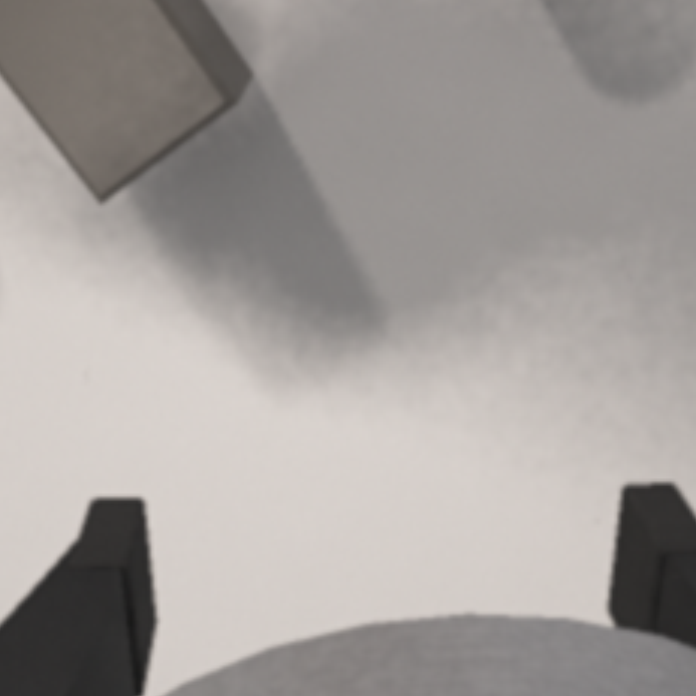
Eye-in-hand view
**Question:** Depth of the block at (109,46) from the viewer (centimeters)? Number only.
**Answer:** 17.5

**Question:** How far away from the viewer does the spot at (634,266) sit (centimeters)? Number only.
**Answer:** 23.6

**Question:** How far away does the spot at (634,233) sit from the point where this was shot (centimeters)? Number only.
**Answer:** 23.3

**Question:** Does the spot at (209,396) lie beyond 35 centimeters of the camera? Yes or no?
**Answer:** no

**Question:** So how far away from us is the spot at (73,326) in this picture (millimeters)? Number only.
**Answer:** 238

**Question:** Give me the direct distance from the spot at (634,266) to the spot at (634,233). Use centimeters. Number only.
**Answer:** 0.7

